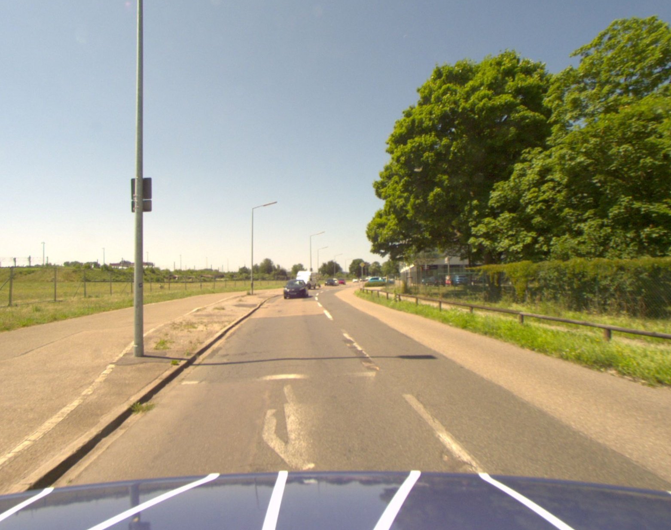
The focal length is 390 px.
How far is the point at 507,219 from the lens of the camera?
59.7 ft

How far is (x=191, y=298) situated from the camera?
26.8 m

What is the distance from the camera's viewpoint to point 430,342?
9424 millimetres

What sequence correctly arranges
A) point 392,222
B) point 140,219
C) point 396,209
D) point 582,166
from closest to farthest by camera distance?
point 140,219
point 582,166
point 396,209
point 392,222

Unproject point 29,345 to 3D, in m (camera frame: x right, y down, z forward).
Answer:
(-7.07, 1.85, 8.11)

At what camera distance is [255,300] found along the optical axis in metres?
28.2

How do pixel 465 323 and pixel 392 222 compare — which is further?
pixel 392 222

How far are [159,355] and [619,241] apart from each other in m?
15.2

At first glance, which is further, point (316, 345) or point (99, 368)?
point (316, 345)

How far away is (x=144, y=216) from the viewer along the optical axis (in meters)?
7.03

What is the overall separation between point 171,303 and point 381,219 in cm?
1618

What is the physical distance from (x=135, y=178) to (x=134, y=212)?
0.65 meters

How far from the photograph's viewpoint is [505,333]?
9.56m

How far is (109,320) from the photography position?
43.1 feet

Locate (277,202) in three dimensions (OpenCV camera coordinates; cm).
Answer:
(-578, -593, 3722)

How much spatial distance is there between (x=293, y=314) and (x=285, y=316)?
0.62 m

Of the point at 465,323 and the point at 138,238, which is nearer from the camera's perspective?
the point at 138,238

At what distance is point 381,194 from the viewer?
31.0 meters

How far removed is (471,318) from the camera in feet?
39.8

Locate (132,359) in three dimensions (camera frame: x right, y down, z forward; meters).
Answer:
(-3.77, 1.74, 6.75)

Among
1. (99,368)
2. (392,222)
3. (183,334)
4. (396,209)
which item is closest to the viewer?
(99,368)

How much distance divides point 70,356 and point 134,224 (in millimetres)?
3126

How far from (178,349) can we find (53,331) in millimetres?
4703
